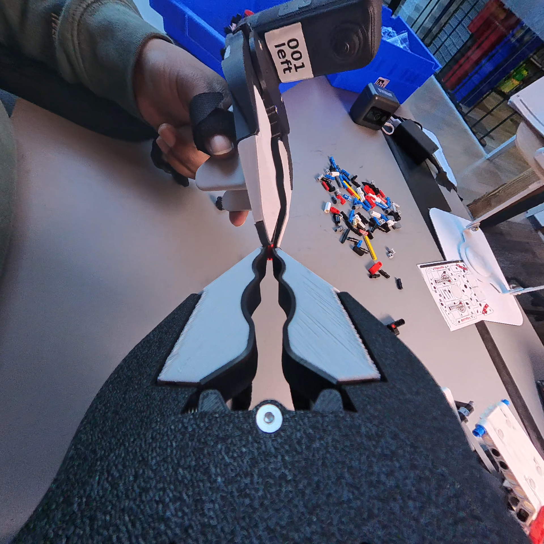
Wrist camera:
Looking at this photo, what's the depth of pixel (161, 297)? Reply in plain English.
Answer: Looks like 20.2 cm.
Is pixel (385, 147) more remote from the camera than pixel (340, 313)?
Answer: yes
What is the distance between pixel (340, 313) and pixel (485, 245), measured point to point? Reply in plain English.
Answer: The distance is about 57.7 cm.
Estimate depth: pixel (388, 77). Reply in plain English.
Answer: The depth is 53.5 cm.
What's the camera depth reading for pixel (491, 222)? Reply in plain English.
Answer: Looks like 165.5 cm.
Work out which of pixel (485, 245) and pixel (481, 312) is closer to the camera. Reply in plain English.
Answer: Pixel (481, 312), I think.
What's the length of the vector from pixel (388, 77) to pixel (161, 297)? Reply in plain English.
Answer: Roughly 69.1 cm.
